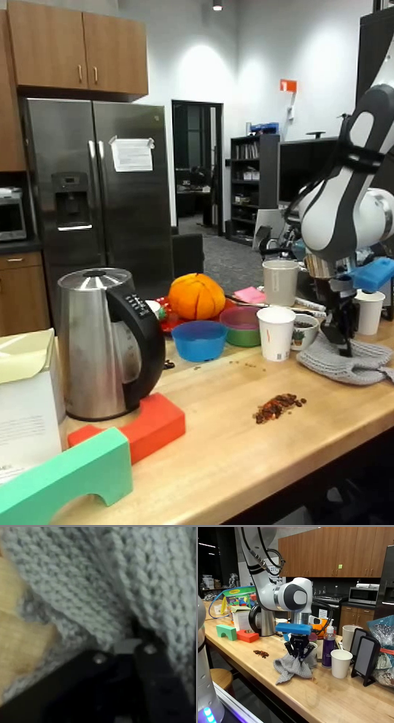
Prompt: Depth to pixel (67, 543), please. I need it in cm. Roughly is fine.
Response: Maybe 15 cm.

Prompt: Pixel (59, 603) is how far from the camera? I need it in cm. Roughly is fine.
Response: Somewhere near 16 cm.

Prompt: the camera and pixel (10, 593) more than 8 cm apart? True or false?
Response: true

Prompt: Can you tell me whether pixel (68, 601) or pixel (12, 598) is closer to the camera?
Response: Closer: pixel (68, 601)

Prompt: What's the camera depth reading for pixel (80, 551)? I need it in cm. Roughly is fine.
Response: Around 15 cm.

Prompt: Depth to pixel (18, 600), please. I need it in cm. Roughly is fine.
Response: Estimated at 17 cm.

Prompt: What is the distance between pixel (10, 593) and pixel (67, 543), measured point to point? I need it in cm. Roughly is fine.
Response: I get 5 cm.

